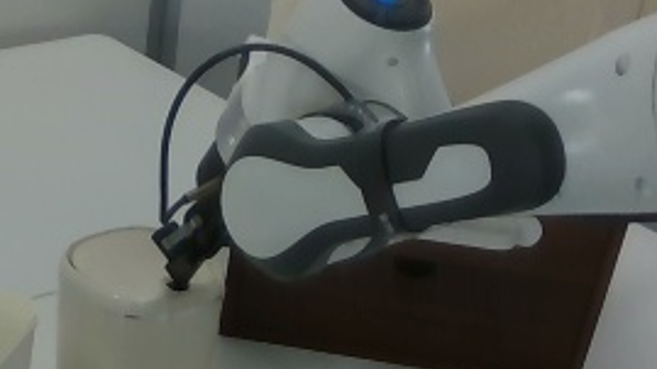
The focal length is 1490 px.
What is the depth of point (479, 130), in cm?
80.5
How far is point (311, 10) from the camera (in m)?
0.97
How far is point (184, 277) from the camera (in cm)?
124.5
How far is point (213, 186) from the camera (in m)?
1.12
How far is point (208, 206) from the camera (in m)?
1.13
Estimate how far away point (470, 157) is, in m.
0.81
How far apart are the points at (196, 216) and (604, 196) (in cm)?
41.1
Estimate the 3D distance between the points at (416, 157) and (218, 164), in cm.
28.6
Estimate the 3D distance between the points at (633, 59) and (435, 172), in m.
0.12
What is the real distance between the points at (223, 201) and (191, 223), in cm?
19.7
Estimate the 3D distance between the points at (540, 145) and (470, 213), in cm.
5.9
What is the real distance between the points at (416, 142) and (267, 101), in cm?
21.3
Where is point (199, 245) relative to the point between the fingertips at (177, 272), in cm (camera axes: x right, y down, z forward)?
1.6, -1.6, -6.5
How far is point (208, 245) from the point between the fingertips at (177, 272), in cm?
8.1
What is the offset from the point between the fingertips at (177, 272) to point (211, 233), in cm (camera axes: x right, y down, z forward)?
2.4, -2.2, -9.5
